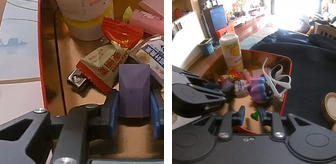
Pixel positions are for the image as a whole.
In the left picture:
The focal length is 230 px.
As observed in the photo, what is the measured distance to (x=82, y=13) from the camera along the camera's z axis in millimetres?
168

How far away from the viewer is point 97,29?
0.191 meters

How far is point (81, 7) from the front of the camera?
162mm

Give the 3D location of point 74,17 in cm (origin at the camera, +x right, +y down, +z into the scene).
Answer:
(-0.7, -4.9, 17.5)

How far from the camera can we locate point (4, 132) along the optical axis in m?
0.086

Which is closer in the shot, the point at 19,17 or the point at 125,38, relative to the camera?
the point at 125,38

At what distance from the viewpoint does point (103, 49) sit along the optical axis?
0.177m

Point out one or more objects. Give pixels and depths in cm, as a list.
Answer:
- purple block [134,92]: 15.0 cm

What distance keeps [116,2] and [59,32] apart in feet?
0.208

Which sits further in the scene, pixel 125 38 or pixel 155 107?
pixel 125 38

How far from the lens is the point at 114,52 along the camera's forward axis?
6.74 inches

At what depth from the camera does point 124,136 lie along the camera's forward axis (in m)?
0.176

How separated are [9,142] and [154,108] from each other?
0.249ft

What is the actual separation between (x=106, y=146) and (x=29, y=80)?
0.300 ft

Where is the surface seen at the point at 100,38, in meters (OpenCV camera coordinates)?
(0.017, -0.039, 0.207)

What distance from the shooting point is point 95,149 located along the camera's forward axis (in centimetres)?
17.7

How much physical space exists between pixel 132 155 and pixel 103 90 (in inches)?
2.18

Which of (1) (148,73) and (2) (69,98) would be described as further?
(2) (69,98)
